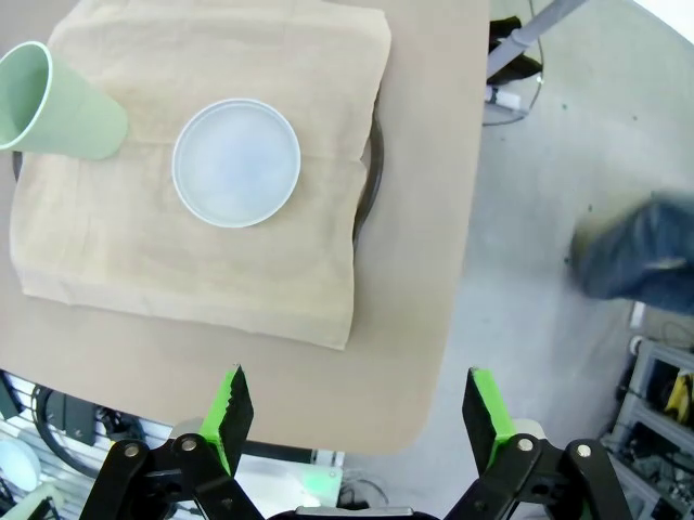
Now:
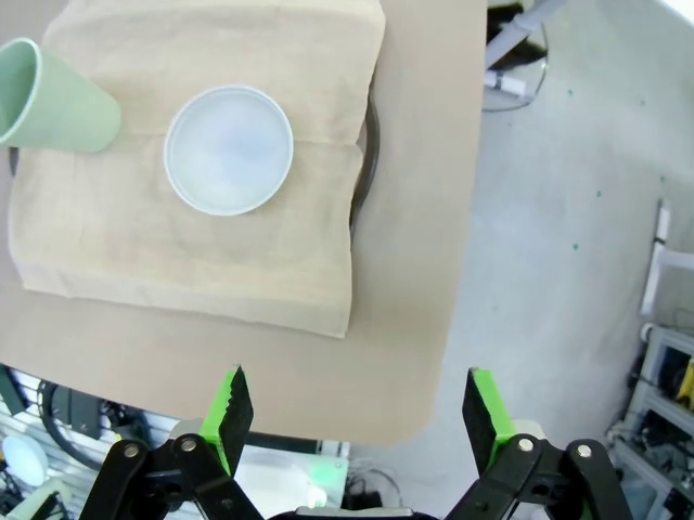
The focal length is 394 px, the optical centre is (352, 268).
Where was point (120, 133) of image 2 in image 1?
[126, 141]
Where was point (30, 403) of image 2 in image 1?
[24, 408]
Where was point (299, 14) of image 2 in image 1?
[308, 30]
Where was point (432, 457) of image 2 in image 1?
[421, 467]
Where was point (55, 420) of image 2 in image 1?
[49, 426]
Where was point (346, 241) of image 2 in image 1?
[349, 255]
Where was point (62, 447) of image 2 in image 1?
[55, 453]
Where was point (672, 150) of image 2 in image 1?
[664, 165]
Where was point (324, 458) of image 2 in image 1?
[319, 468]
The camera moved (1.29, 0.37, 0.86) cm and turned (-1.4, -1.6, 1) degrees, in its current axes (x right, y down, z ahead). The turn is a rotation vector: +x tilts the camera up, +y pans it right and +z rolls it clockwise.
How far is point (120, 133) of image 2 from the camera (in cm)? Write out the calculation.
Match in image 1: (126, 141)
Lens distortion: too large to triangulate
Estimated depth: about 34.7 cm
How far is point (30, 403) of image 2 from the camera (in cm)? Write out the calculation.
Match in image 1: (24, 408)
Lens distortion: too large to triangulate
Estimated depth: about 53.4 cm
